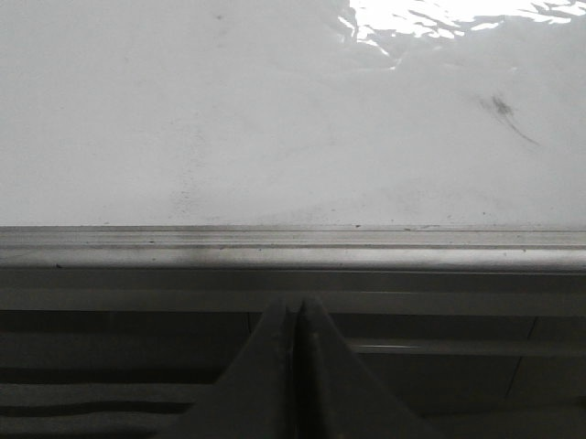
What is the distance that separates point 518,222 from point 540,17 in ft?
0.311

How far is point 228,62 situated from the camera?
218 millimetres

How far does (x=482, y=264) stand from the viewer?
0.644ft

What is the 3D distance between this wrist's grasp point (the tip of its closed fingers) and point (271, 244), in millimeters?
90

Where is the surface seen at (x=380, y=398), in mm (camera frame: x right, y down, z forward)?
(14, 31, 72)

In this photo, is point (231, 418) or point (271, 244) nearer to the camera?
point (231, 418)

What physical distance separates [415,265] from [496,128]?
0.235 feet

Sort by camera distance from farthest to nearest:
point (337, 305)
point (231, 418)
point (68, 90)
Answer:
point (68, 90) > point (337, 305) > point (231, 418)

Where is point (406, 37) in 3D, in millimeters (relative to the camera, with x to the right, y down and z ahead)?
(52, -77, 212)

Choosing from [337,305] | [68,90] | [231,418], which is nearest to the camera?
[231,418]

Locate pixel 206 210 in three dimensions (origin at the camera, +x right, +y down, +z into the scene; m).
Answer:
(-0.041, 0.004, 0.210)

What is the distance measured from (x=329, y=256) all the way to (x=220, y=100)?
0.090 metres

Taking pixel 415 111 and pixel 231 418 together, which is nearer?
pixel 231 418

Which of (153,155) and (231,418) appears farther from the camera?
(153,155)

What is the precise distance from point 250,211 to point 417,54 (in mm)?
107

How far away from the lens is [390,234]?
20.1 cm

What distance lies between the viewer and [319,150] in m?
0.209

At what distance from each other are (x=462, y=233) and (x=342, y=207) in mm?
53

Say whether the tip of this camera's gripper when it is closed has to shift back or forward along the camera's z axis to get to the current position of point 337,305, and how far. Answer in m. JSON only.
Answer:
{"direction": "forward", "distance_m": 0.080}

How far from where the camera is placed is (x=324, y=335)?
91mm

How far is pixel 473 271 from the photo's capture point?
19.6 centimetres

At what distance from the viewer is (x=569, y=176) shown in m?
0.198

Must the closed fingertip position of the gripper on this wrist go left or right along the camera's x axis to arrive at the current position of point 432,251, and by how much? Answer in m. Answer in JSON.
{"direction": "right", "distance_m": 0.062}

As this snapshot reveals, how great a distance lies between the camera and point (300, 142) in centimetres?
21.0

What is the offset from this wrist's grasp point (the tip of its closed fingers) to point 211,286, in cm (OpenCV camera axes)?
(-3.6, 0.5, 8.5)

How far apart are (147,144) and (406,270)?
0.134 m

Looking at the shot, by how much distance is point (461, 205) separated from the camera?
20.0 cm
